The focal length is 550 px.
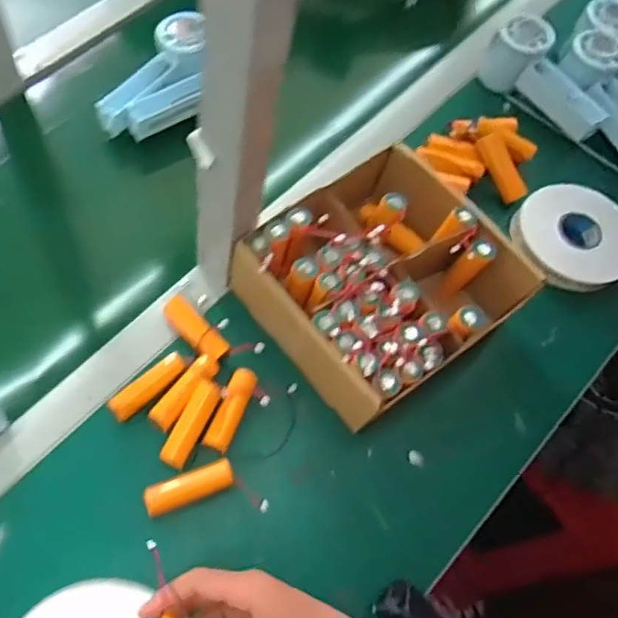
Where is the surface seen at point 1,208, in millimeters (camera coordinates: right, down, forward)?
(-573, -182, 957)

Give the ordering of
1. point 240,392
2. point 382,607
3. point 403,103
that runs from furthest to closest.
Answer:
1. point 403,103
2. point 240,392
3. point 382,607

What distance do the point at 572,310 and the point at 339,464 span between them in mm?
276

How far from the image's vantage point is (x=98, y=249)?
100.7cm

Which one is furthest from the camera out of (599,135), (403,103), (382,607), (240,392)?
(403,103)

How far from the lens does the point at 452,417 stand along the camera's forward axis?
20.07 inches

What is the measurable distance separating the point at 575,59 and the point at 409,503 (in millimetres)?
518

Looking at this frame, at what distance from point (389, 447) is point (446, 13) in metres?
0.626

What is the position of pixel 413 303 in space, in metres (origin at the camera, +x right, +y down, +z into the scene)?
(0.076, 0.000, 0.475)

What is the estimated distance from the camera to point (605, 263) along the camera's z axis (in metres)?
0.607

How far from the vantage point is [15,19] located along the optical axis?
650 millimetres

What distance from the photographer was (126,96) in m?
0.563

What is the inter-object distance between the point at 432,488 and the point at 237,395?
18.3cm

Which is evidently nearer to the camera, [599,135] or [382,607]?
[382,607]

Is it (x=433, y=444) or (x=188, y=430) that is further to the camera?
(x=433, y=444)

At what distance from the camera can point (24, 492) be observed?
40.2 cm

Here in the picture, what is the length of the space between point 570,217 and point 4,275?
2.985 ft

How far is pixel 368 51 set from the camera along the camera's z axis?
963mm

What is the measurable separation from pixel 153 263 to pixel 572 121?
69.8 centimetres

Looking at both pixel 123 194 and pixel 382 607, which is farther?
pixel 123 194

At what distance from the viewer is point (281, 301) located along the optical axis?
458 mm

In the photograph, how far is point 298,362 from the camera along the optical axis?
48.9 centimetres

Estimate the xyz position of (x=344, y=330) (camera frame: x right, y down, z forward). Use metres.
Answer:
(0.021, 0.021, 0.451)
